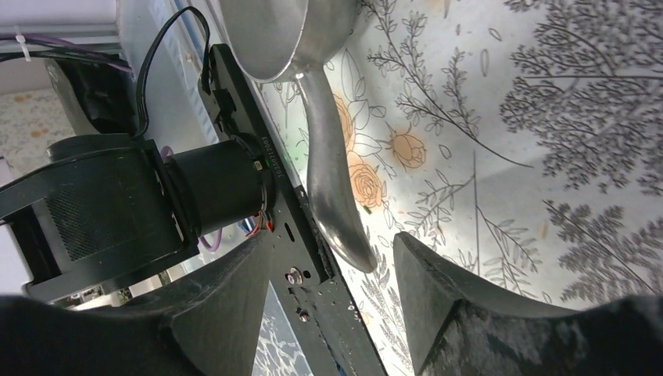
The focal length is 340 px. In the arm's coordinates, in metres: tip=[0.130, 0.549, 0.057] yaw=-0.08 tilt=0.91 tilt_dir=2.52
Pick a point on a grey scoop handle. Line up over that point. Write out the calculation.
Grey scoop handle: at (327, 182)
Spot straight below the gripper: (399, 200)
Gap right in the image ≈ -0.005 m
Gap up in the image ≈ 0.023 m
Image right, in the arm's axes = (cos(yaw), sin(yaw)) = (cos(-0.08), sin(-0.08)) = (0.997, -0.080)
Image up, in the arm's axes = (-sin(yaw), cos(yaw)) = (0.080, 0.997)
Move = gap right × image right + gap up × image up = -0.005 × (0.997, -0.080) + 0.023 × (0.080, 0.997) = (-0.003, 0.023) m
New position = tip + move = (0.130, 0.549) + (-0.003, 0.023) = (0.127, 0.572) m
Distance to move = √((-0.003)² + 0.023²) = 0.023 m
Lined up already (within 0.02 m)? 0.023 ≥ 0.02, so no
